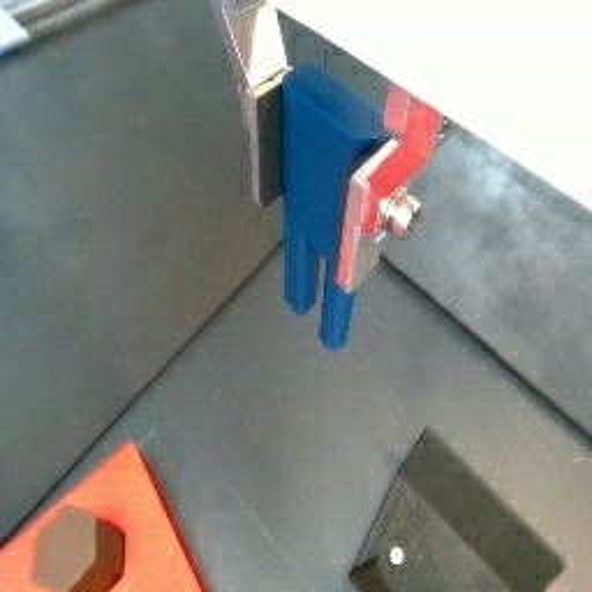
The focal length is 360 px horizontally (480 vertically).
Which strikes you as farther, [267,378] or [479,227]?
[479,227]

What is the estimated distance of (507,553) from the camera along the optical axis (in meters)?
0.28

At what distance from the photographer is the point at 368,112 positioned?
118mm

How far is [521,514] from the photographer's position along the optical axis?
0.32 m

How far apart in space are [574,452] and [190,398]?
0.37 m

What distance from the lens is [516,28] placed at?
2.38 inches

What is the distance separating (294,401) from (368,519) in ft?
0.32

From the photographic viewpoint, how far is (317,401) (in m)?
0.34

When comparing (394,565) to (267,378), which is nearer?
(394,565)

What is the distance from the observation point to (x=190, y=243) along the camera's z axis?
0.34m

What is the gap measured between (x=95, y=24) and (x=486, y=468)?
440mm

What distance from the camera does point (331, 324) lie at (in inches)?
6.95

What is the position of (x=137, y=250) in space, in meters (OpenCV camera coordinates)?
(-0.132, -0.031, 0.314)

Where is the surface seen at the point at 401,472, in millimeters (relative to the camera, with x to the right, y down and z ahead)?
(97, 114, 314)

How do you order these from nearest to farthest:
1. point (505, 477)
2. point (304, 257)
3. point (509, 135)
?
point (509, 135) → point (304, 257) → point (505, 477)

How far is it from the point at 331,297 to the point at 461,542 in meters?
0.23

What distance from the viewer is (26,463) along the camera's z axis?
27.2cm

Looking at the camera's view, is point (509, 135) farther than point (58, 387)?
No

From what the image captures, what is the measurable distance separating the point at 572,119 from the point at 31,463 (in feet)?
1.13

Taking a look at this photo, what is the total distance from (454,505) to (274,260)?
0.25 metres

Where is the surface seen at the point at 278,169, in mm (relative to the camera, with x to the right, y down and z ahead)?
(-4, -39, 147)

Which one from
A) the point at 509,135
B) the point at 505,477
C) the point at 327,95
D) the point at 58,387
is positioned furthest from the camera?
the point at 505,477

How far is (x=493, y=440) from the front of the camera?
343 millimetres
